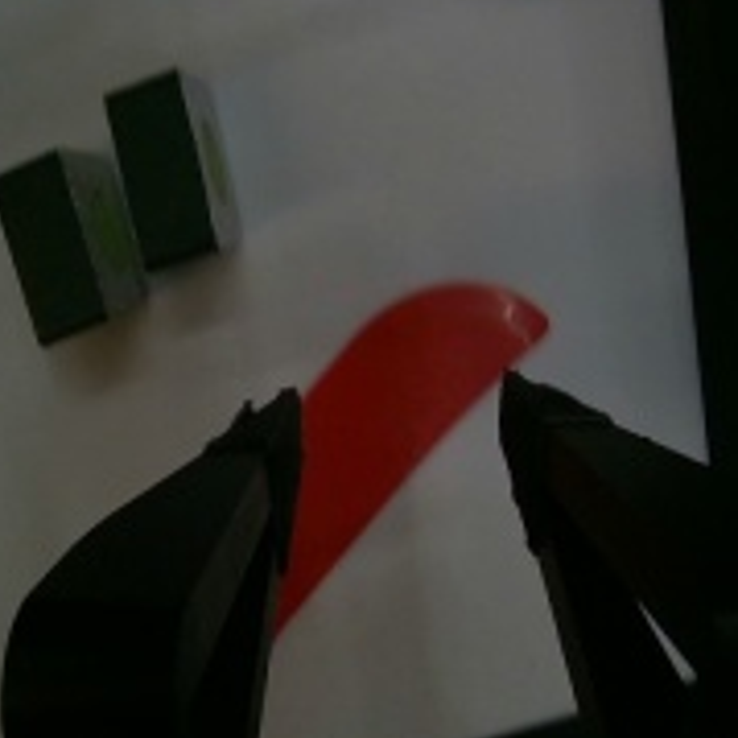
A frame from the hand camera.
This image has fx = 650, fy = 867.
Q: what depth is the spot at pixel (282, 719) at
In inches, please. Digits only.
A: 9.3
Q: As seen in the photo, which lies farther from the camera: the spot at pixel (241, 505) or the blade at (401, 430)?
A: blade at (401, 430)
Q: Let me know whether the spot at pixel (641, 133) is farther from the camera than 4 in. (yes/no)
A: yes
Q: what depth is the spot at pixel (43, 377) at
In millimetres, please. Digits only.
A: 213
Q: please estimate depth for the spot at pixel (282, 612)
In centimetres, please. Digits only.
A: 22.8
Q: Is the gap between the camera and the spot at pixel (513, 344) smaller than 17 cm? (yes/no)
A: no
